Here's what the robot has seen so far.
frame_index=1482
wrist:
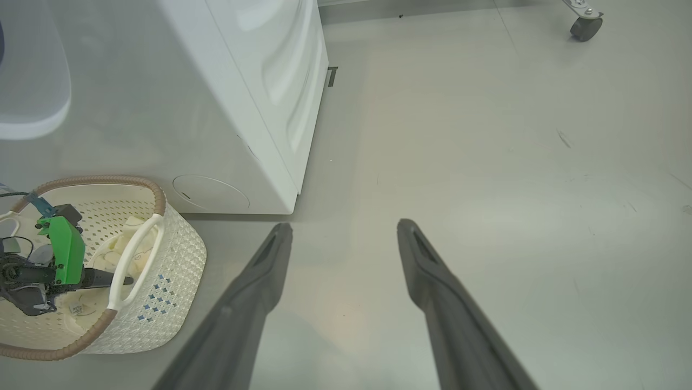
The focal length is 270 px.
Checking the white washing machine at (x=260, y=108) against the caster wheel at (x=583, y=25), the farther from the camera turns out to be the caster wheel.
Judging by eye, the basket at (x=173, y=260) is 35 cm from the camera.
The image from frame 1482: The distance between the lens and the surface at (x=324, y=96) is 63 cm.
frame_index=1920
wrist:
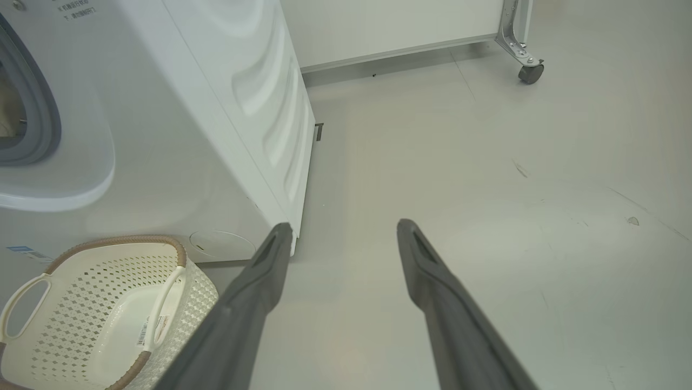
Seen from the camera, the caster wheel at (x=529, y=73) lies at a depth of 72 cm.
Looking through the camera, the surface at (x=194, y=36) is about 26 cm away.
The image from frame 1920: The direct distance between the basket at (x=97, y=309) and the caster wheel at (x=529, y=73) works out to 115 cm.
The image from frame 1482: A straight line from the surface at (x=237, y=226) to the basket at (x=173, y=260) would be 13 cm long.
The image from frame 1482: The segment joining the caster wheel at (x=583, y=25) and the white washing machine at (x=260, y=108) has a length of 77 cm.
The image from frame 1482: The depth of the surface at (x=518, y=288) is 35 cm.
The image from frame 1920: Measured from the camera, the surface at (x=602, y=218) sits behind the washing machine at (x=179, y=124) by 19 cm.
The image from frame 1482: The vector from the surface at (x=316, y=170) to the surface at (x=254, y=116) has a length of 21 cm.
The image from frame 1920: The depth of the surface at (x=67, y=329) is 44 cm.
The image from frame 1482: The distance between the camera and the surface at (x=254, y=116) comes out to 31 cm.
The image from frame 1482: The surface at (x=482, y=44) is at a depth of 66 cm.
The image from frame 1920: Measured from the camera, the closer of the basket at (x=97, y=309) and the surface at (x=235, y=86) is the surface at (x=235, y=86).
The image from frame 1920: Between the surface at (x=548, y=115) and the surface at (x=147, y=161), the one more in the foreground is the surface at (x=147, y=161).
